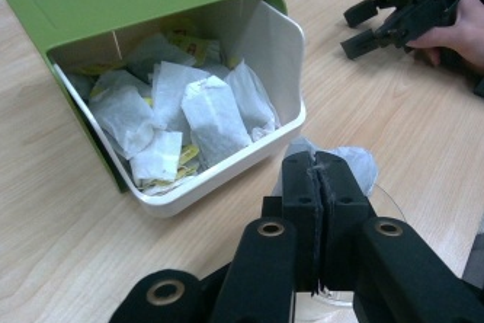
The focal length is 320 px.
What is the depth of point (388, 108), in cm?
34.5
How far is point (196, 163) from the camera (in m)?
0.23
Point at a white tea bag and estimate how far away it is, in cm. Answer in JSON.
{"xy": [122, 112], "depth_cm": 20.8}
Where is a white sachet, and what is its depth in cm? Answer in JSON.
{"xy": [221, 137], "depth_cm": 23.5}
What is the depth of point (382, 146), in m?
0.31
